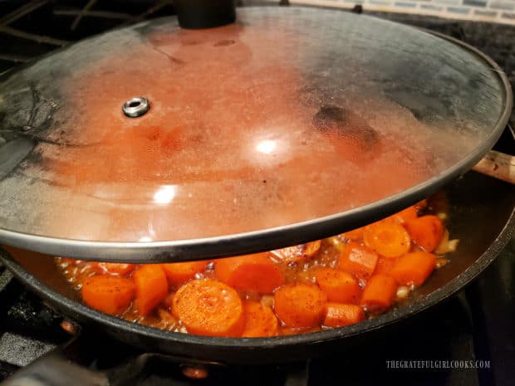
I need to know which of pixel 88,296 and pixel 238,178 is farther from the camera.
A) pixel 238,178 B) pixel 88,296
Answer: B
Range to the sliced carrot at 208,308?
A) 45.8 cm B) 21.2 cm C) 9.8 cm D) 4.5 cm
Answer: B
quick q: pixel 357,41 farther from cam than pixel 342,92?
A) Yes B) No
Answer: A
